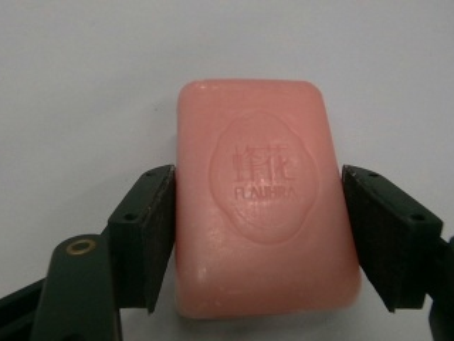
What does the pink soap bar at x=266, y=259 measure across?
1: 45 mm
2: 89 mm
1: 45 mm
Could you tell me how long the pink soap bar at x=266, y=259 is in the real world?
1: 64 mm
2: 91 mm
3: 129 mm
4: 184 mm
1: 64 mm
